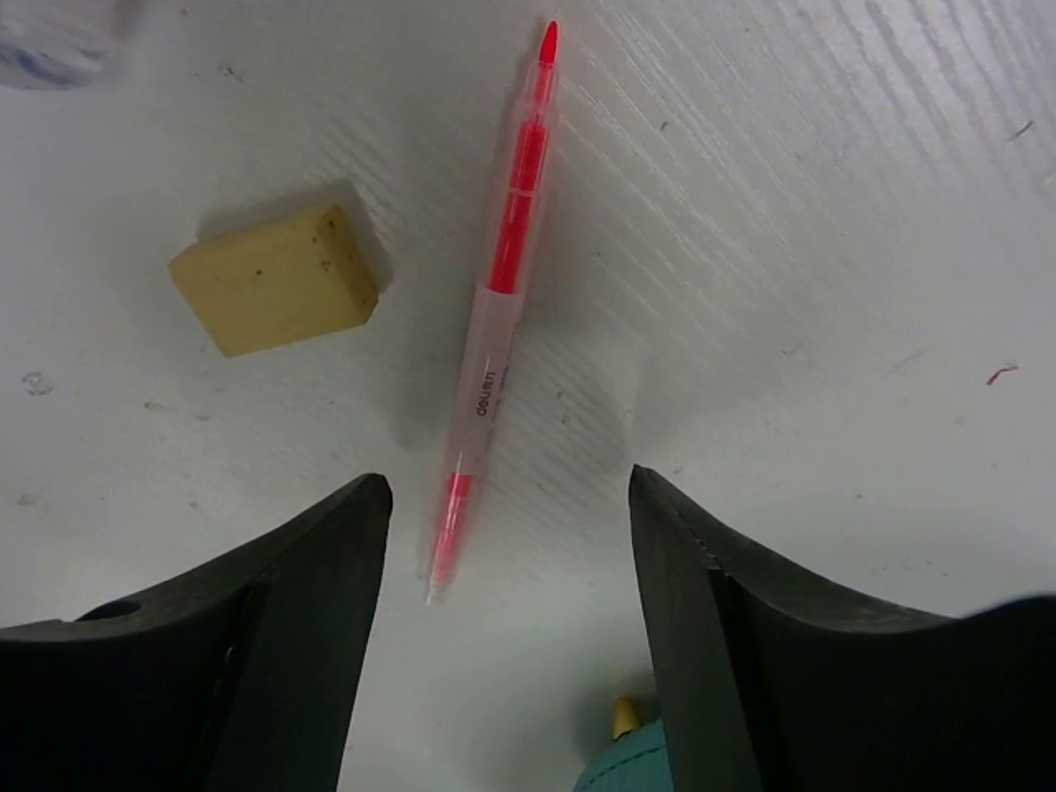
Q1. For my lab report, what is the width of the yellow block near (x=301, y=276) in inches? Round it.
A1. 1 in

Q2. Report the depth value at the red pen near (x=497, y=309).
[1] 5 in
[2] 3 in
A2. [1]

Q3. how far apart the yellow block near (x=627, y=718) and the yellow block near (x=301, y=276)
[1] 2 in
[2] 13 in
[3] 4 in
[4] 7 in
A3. [4]

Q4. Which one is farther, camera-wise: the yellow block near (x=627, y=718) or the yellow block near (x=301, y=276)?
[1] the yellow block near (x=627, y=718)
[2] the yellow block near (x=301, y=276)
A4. [1]

